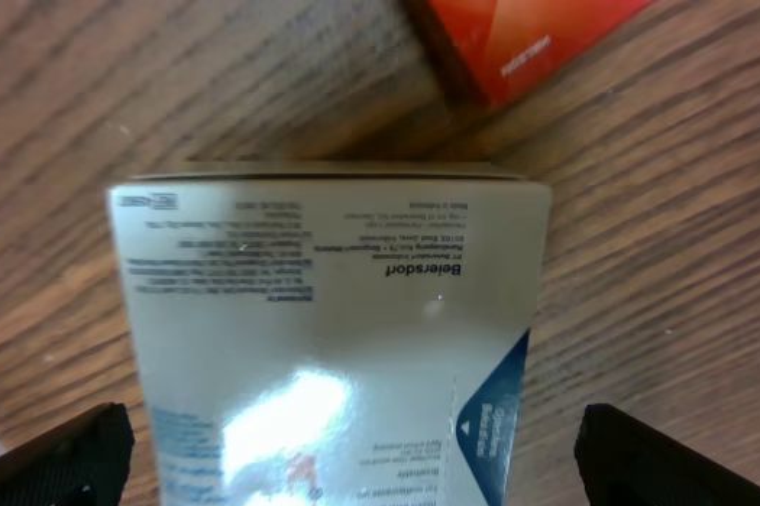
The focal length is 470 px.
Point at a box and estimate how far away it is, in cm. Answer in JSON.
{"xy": [322, 360], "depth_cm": 9.3}
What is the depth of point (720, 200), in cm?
11.6
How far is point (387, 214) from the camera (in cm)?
8.4
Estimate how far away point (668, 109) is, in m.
0.110
